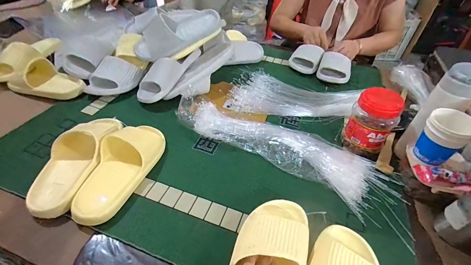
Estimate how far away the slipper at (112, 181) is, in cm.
48.2
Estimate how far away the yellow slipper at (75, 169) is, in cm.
49.1
